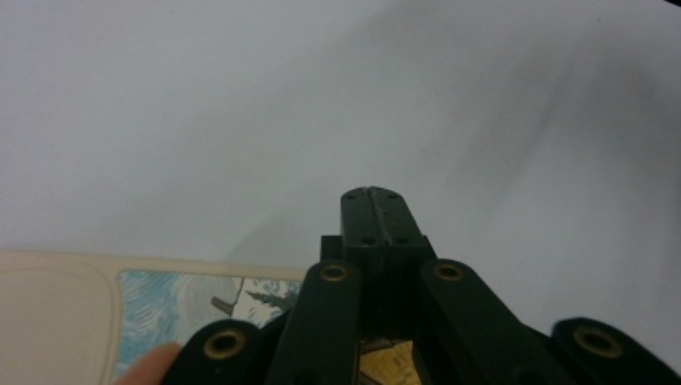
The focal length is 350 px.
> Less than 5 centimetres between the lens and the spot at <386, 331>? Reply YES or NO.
NO
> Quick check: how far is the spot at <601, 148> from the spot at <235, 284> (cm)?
about 21.1 centimetres
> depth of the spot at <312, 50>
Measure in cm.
about 20.8 centimetres
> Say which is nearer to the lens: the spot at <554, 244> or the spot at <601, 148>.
the spot at <554, 244>
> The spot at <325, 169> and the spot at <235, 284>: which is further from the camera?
the spot at <325, 169>
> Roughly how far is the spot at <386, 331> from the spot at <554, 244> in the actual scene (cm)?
about 12.8 centimetres
